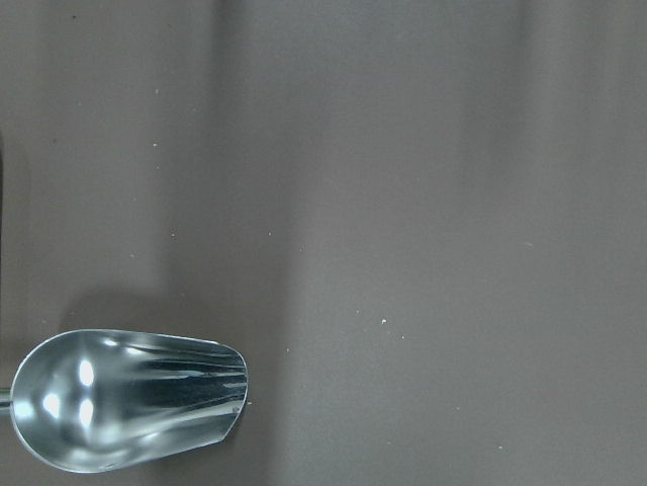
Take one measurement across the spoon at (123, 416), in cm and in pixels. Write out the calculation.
True span ≈ 9.3 cm
Opposite edges: (123, 331), (123, 467)
Span in the image = 467 - 331 = 136 px
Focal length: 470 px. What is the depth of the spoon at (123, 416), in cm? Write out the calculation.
Depth = focal length · true span / span in the image = 470 · 9.3 / 136 = 32.1 cm
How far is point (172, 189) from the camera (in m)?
0.328
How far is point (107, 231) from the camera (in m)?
0.335
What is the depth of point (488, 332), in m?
0.319
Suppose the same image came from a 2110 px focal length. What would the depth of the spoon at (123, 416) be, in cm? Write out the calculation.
Depth = focal length · true span / span in the image = 2110 · 9.3 / 136 = 144.3 cm
